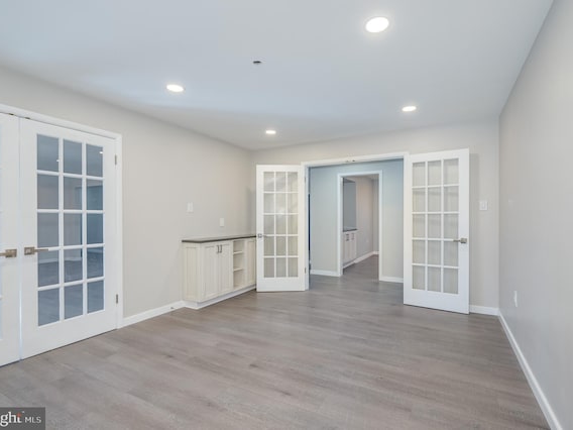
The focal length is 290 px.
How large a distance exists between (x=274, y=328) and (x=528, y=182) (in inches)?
106

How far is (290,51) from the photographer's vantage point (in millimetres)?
2238

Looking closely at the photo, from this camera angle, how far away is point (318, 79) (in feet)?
8.77

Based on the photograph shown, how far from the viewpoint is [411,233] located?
402 centimetres

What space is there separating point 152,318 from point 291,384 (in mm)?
2228

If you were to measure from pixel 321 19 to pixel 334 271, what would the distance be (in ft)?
16.3

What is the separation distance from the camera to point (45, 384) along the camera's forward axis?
224 cm

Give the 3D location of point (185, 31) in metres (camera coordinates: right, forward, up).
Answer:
(-0.68, 2.02, 1.24)

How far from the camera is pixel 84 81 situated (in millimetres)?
2780

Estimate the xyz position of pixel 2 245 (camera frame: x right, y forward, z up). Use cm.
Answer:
(-233, 251, -25)

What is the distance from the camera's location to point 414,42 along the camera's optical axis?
2.07 meters

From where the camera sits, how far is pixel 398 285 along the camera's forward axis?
5160 mm

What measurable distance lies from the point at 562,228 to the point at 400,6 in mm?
1550

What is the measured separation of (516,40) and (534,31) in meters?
0.12

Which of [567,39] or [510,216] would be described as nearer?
[567,39]

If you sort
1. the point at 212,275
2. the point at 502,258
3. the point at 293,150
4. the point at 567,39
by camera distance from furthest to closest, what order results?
1. the point at 293,150
2. the point at 212,275
3. the point at 502,258
4. the point at 567,39

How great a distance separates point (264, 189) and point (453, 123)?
294cm

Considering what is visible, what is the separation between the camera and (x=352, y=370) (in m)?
2.32

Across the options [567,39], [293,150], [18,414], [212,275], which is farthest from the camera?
[293,150]

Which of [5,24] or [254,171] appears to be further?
[254,171]

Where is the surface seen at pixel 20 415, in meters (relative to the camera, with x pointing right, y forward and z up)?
(-1.67, 1.92, -1.27)

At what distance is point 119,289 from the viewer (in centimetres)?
334

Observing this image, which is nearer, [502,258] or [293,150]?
[502,258]
